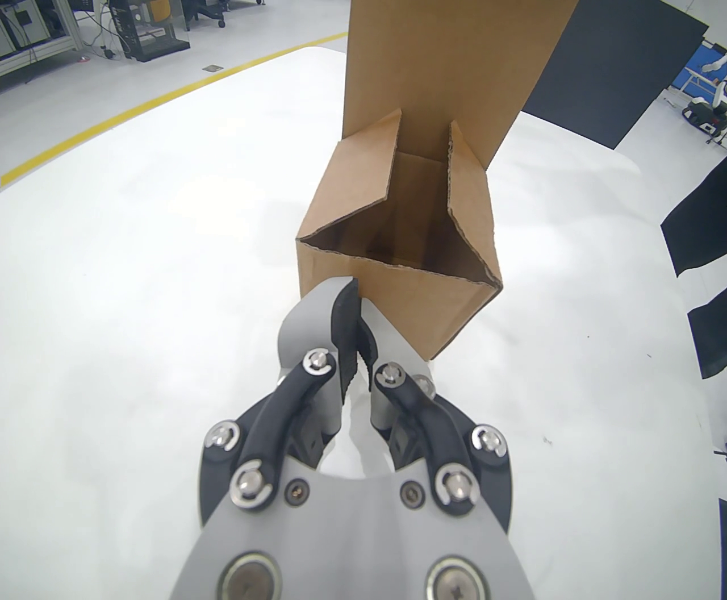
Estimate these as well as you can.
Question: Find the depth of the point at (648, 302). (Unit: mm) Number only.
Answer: 224

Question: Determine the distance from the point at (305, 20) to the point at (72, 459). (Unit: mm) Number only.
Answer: 4455

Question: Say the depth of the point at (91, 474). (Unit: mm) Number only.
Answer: 120

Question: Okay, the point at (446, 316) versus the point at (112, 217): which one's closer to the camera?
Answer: point at (446, 316)

